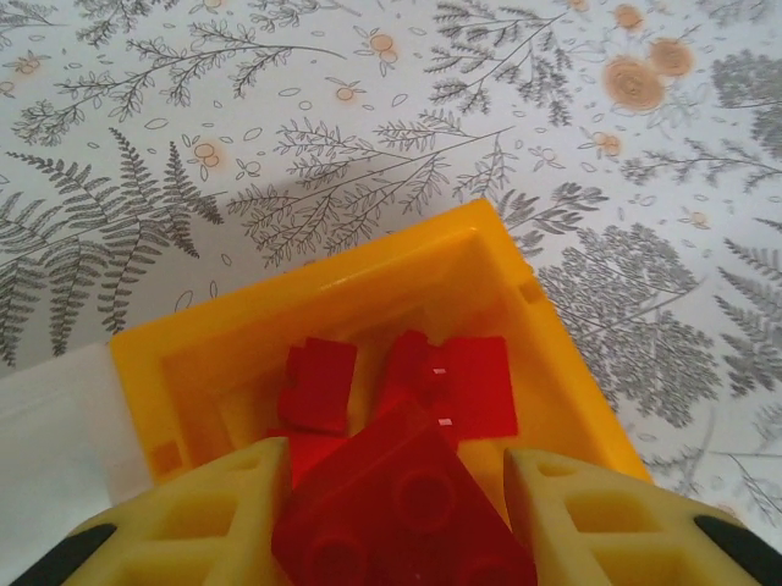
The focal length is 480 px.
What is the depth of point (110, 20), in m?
0.242
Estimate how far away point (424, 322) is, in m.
0.204
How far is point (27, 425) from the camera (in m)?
0.118
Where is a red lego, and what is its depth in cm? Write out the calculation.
Location: (313, 403)
Opposite edges: (310, 428), (322, 340)
Apparent size = sqrt((322 - 310)^2 + (428 - 340)^2) = 89 px
Actual size ≈ 3.2 cm
Depth = focal length * actual size / apparent size = 480 * 3.2 / 89 = 17.3 cm
